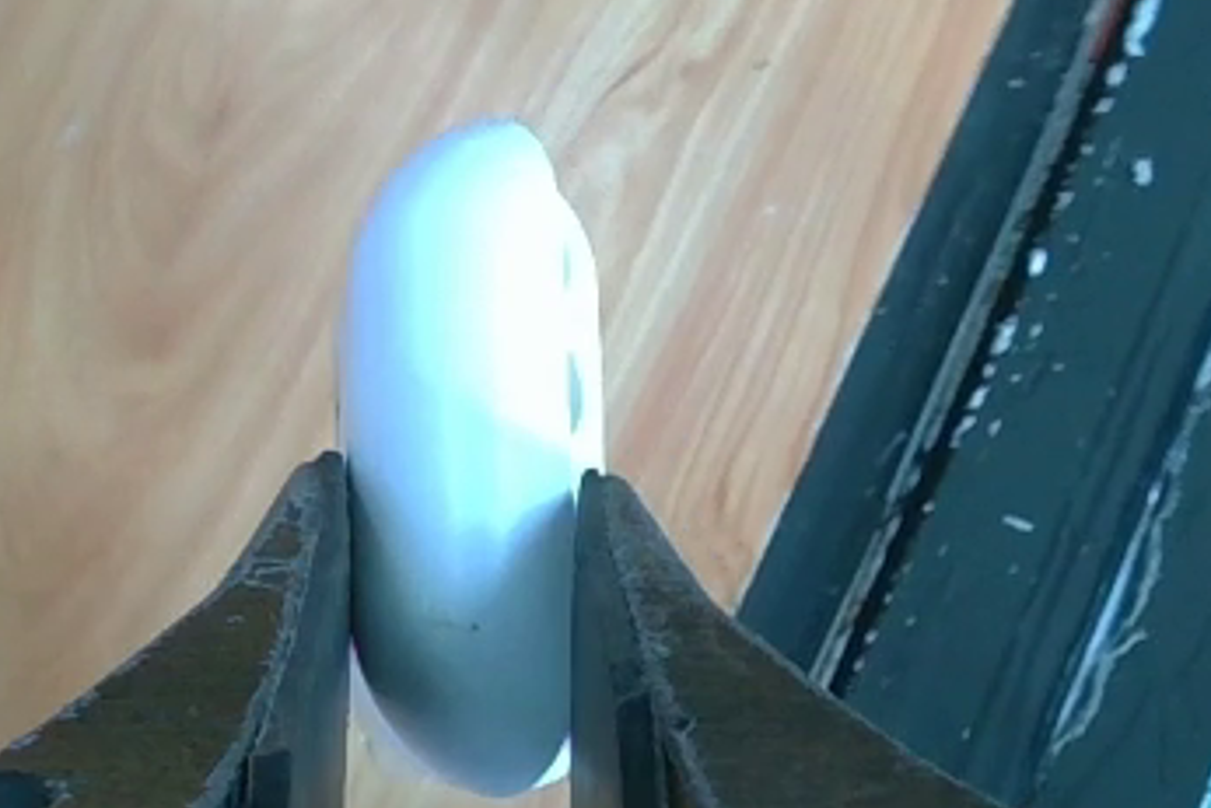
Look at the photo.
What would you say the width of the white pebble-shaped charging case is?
approx. 24 millimetres
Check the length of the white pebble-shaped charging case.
approx. 63 millimetres
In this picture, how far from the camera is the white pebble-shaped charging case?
approx. 137 millimetres
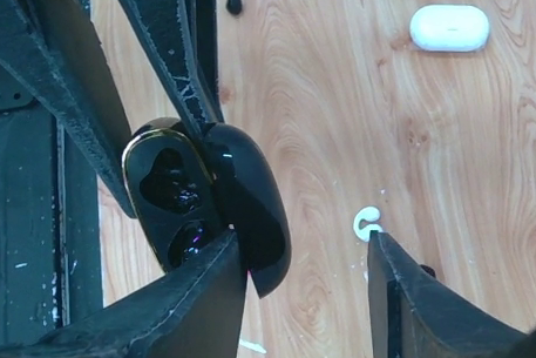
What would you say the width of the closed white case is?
approx. 40 millimetres
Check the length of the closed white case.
approx. 69 millimetres
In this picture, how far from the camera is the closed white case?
approx. 427 millimetres
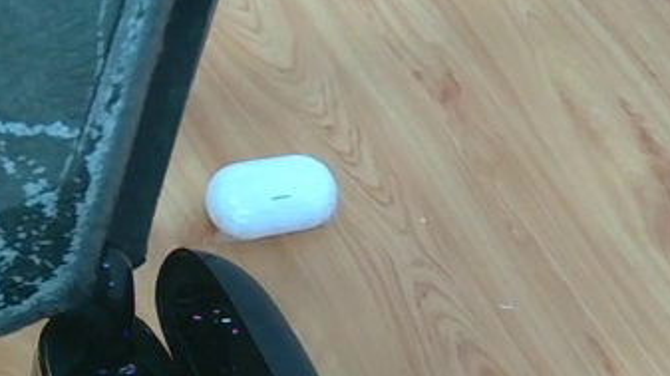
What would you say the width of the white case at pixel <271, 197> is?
approx. 40 millimetres
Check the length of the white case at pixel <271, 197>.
approx. 67 millimetres
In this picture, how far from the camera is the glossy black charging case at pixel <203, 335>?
approx. 148 millimetres
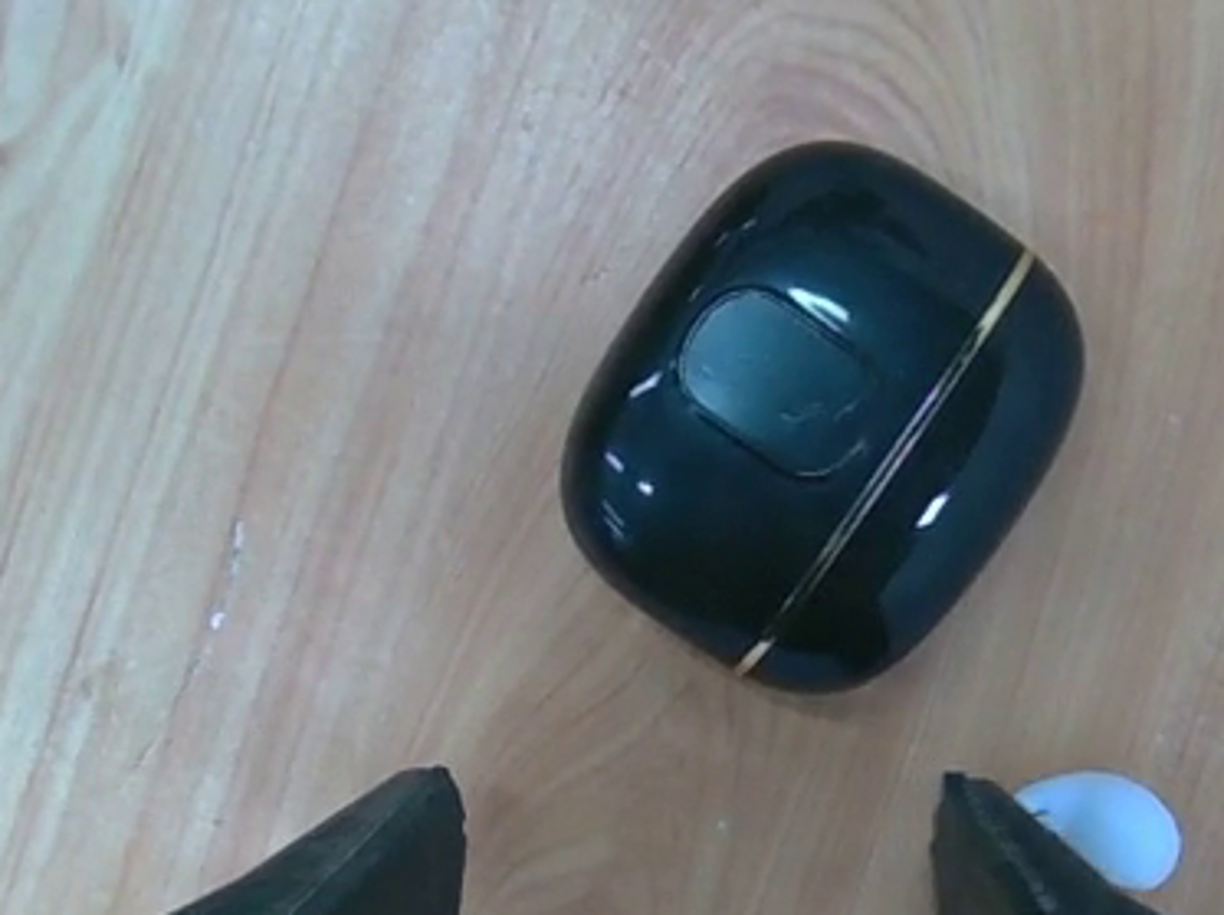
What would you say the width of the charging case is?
approx. 43 millimetres
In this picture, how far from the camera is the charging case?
approx. 136 millimetres
